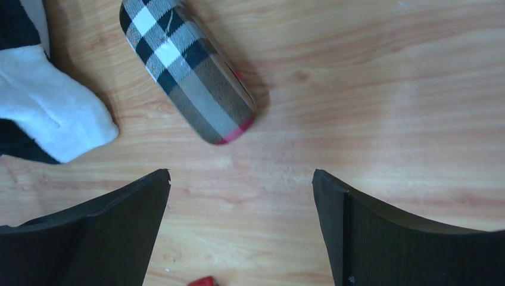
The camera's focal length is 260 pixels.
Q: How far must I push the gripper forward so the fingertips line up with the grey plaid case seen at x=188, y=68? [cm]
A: 9.9 cm
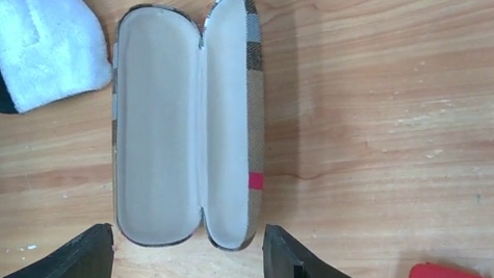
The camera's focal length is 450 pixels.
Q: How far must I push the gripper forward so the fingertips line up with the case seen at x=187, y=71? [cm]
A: 17.5 cm
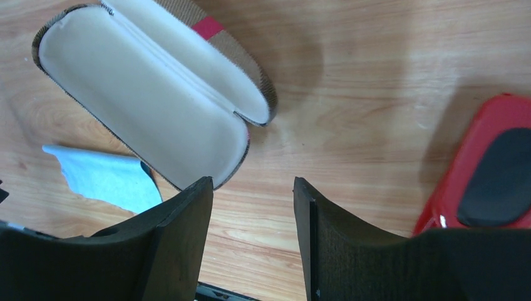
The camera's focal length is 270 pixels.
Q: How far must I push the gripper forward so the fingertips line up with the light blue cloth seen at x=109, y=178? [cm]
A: 7.1 cm
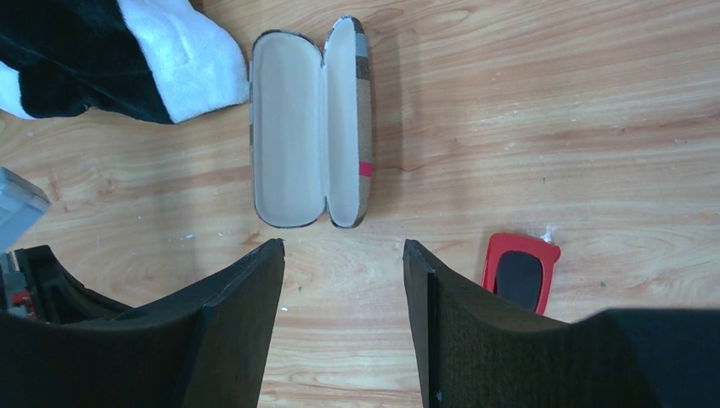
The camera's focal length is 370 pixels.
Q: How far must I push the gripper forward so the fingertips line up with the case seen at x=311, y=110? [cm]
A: 17.7 cm
